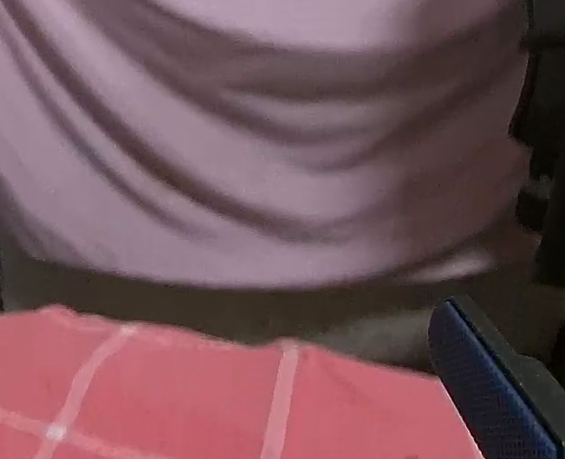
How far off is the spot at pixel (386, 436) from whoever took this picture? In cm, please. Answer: Close to 24.8 cm.
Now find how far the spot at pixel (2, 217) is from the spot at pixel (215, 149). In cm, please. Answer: Estimated: 47.2 cm.
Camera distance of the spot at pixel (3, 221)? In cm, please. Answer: I'd estimate 98.5 cm.
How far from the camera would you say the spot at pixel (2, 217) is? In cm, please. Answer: The camera is 98.4 cm from the spot at pixel (2, 217).
